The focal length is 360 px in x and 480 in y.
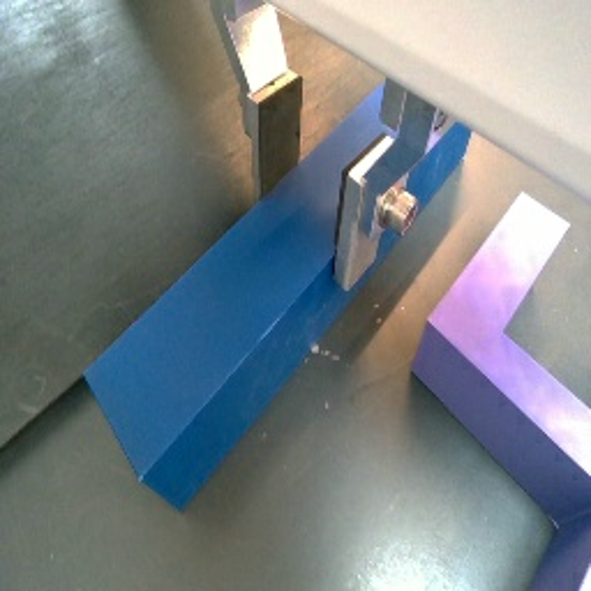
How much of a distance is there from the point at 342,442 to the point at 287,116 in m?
0.10

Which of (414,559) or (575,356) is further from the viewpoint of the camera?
(575,356)

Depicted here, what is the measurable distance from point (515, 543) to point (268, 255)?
118mm

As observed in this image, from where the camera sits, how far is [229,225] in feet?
0.58

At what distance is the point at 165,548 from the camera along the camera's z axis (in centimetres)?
12.9

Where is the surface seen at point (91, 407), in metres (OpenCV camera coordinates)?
(-0.085, 0.035, 0.154)

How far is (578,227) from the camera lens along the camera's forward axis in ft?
0.59

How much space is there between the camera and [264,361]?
0.14m

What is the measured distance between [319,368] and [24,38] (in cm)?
15.5

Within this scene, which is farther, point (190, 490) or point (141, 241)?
point (141, 241)

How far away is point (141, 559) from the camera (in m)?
0.13

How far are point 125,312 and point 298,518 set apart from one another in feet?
0.32

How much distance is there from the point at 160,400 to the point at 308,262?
0.07 metres

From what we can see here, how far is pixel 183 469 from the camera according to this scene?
0.432 feet

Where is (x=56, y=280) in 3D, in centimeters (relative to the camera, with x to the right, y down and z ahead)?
(-9.5, -0.5, 14.7)

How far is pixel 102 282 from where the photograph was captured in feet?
0.51

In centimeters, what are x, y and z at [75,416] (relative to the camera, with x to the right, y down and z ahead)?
(-9.1, 3.8, 15.3)

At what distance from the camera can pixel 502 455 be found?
0.430 ft

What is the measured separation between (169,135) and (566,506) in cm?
18.6

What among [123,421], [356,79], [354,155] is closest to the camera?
[123,421]

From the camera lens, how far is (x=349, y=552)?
125mm

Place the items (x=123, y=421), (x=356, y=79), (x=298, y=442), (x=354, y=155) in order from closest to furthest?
(x=123, y=421)
(x=298, y=442)
(x=354, y=155)
(x=356, y=79)

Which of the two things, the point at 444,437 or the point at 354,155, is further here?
the point at 354,155
